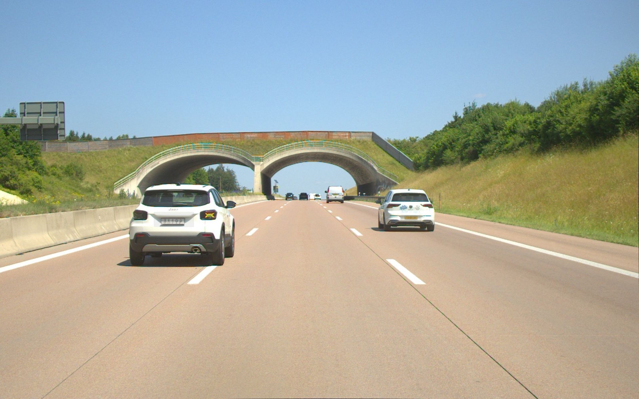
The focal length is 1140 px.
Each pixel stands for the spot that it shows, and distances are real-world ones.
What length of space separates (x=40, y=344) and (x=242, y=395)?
3.34m

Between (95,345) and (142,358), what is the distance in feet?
3.21

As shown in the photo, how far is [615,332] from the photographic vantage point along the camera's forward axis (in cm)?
1197

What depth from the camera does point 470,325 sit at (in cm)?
1256

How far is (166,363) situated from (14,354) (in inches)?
61.2

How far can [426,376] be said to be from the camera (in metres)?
9.14

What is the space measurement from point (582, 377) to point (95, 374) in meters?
3.91

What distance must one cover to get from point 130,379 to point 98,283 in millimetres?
8776

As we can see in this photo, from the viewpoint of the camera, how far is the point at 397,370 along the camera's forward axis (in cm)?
941

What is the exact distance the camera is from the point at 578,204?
5205cm

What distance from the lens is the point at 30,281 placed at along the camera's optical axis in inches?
709

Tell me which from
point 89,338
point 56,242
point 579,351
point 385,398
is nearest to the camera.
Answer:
point 385,398

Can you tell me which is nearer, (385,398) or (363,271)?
(385,398)

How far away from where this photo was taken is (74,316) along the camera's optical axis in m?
13.2

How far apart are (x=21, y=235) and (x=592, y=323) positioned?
52.0 ft

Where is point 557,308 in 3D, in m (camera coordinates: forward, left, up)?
(14.31, -3.02, -1.41)

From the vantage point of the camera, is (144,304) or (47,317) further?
(144,304)

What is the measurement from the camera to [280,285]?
1733cm

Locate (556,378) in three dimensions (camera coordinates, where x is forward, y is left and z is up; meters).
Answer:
(9.16, -1.92, -1.46)

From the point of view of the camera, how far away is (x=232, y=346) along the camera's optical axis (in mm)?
10765

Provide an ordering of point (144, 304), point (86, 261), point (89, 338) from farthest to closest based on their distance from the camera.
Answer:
point (86, 261), point (144, 304), point (89, 338)

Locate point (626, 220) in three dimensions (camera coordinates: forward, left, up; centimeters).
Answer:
(4173, -1131, -90)
